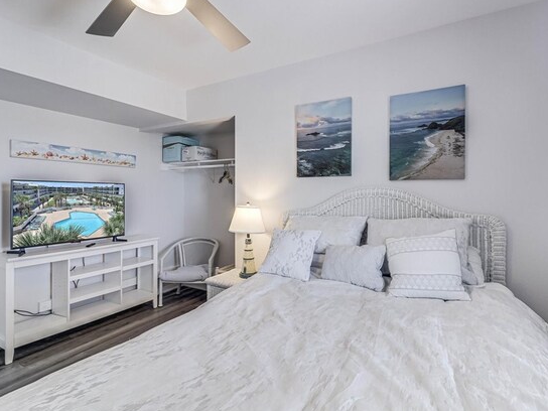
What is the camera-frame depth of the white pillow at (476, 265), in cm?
189.9
